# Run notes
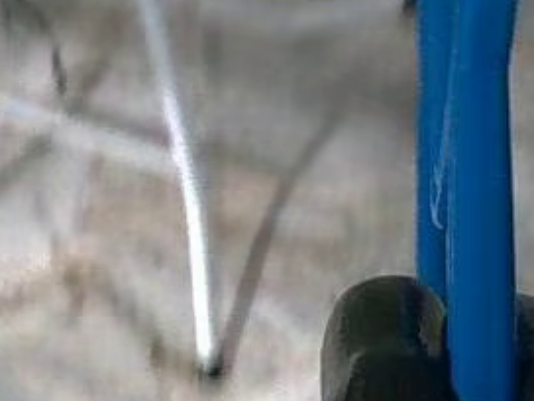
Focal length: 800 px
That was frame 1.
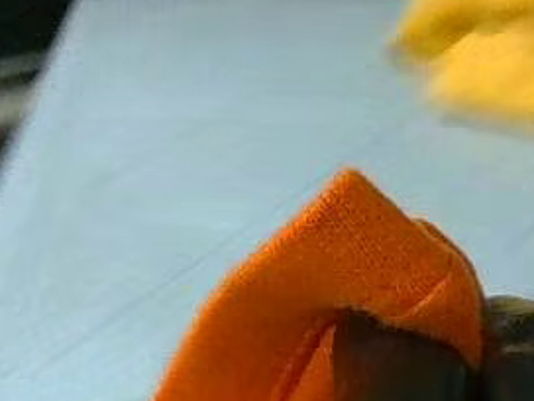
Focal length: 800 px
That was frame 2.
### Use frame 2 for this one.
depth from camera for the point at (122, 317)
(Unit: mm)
Along the camera's viewing axis, the point at (122, 317) is 280 mm out.

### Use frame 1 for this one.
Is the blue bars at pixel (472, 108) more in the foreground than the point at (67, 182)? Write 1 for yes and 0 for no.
1

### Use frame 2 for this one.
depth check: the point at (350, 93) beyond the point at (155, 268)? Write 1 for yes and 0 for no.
1

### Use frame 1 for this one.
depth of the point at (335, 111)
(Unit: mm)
The estimated depth of the point at (335, 111) from the camera is 1047 mm.

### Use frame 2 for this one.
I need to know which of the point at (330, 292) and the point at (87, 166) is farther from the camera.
Of the point at (330, 292) and the point at (87, 166), the camera is farther from the point at (87, 166).

